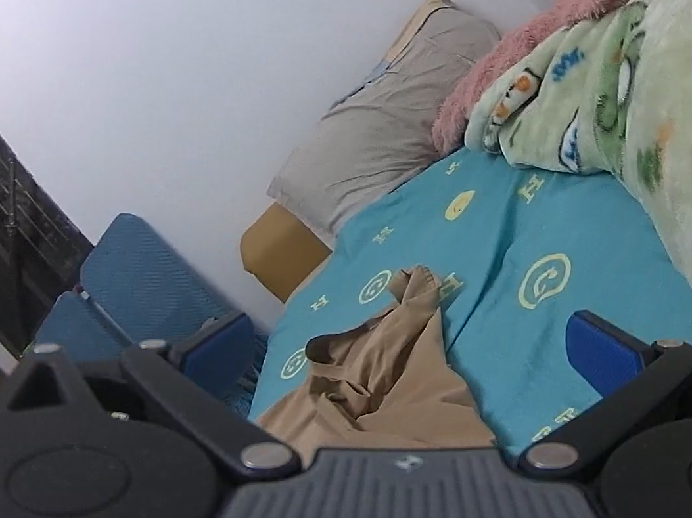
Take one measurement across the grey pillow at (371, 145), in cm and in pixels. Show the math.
Real size ≈ 66.6 cm
Endpoints: (303, 223), (484, 19)
Apparent size = √((484 - 303)² + (223 - 19)²) = 273 px
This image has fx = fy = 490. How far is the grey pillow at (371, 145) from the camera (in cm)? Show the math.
Distance from the camera = focal length × real size / apparent size = 490 × 66.6 / 273 = 119.5 cm
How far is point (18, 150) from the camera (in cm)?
123.6
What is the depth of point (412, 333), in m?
0.537
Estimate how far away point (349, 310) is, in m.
0.805
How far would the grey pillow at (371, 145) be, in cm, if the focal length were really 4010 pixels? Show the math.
Distance from the camera = focal length × real size / apparent size = 4010 × 66.6 / 273 = 978.3 cm
